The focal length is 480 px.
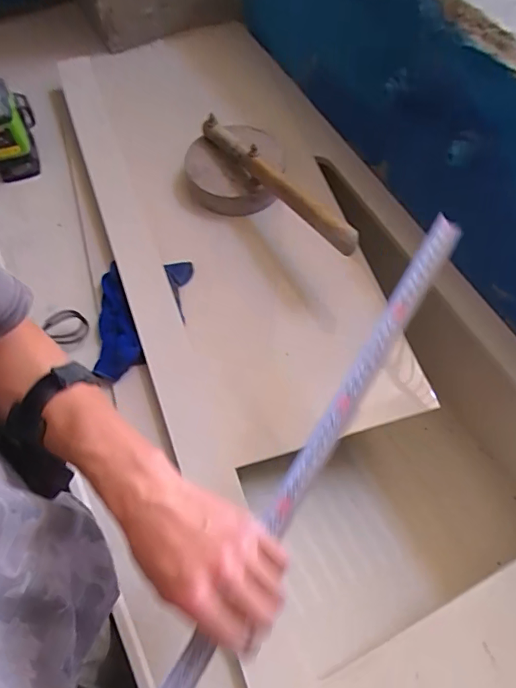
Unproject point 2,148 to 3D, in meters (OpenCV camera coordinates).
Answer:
(-0.412, -0.312, 0.800)

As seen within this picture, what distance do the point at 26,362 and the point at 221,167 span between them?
20.40 inches

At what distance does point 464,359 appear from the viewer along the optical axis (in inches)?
26.79

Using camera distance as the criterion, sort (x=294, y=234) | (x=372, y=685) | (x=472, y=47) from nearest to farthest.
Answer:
(x=372, y=685) → (x=472, y=47) → (x=294, y=234)

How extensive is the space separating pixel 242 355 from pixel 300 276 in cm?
19.7

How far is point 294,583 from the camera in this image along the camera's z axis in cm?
57.9

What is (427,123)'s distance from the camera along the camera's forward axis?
2.318 ft

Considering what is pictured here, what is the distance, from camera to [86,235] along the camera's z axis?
0.77 metres

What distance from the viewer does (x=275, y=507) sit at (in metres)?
0.39

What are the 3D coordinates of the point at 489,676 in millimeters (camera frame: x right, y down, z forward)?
(238, 342, 476)

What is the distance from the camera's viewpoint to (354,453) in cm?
74.9

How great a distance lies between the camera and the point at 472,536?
76.7 centimetres

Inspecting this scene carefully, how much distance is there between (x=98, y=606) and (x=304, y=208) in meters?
0.53

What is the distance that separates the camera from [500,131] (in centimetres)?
58.5

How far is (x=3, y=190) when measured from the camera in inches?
33.51

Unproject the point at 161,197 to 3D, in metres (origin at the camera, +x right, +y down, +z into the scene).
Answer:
(-0.163, -0.243, 0.830)

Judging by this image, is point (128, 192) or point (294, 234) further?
point (128, 192)

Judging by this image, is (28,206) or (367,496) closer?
(367,496)

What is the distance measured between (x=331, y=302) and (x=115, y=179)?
0.44 metres

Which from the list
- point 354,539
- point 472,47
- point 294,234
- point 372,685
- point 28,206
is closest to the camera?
point 372,685

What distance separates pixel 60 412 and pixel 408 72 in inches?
23.73

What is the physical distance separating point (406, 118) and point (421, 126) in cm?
2.5

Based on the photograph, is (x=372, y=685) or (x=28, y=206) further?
(x=28, y=206)
